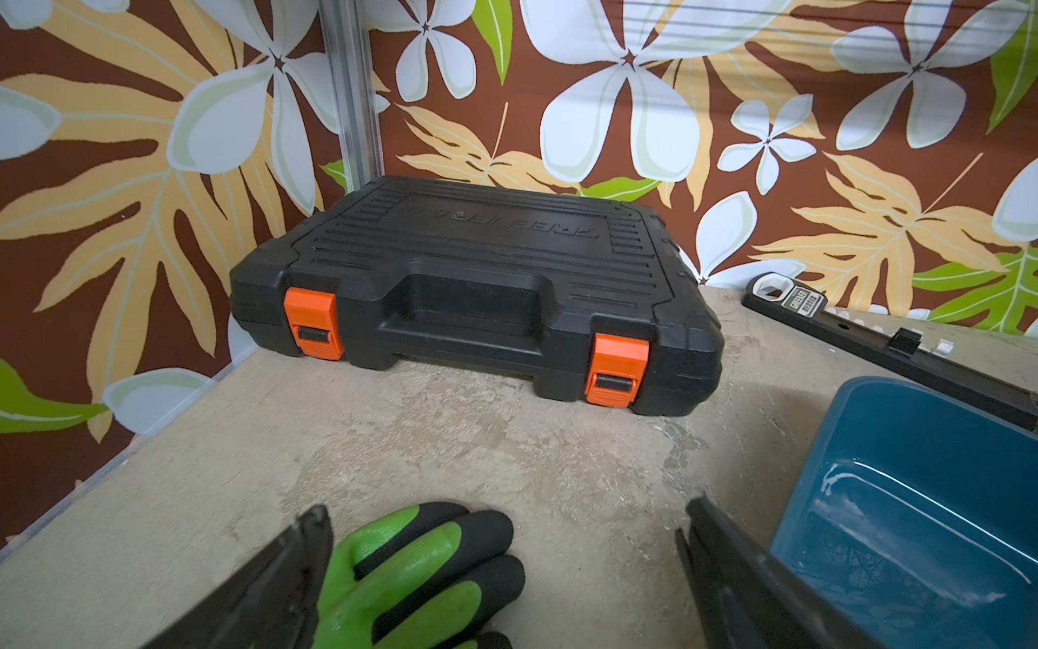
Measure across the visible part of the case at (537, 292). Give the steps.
Actual span ~ 35.0 cm
Opposite edges: (259, 246), (719, 322)
Span in pixels = sqrt((719 - 259)**2 + (322 - 246)**2) = 466 px
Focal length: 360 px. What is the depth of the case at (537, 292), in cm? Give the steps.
Depth = focal length * actual span / span in pixels = 360 * 35.0 / 466 = 27.0 cm
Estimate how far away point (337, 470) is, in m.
0.229
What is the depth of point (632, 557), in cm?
20.0
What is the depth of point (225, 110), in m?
0.307
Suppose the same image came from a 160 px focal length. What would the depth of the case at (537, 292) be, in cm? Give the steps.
Depth = focal length * actual span / span in pixels = 160 * 35.0 / 466 = 12.0 cm
